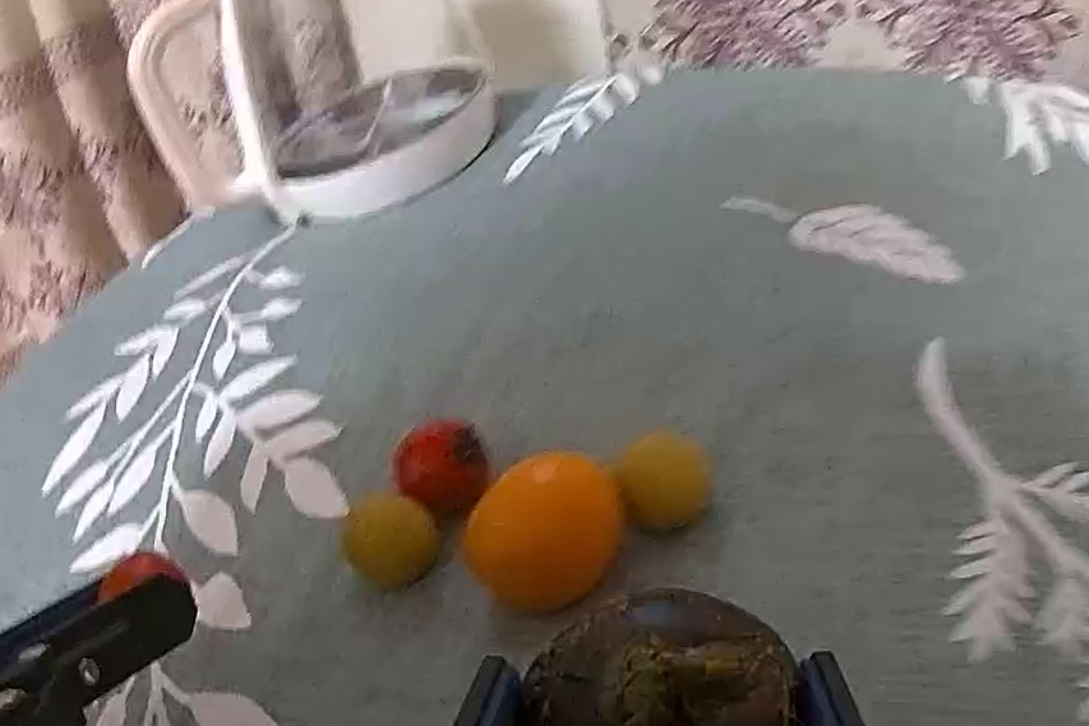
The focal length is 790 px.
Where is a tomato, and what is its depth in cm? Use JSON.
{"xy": [442, 458], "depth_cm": 21.7}
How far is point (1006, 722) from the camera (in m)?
0.156
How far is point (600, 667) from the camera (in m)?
0.104
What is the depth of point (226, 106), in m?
0.561
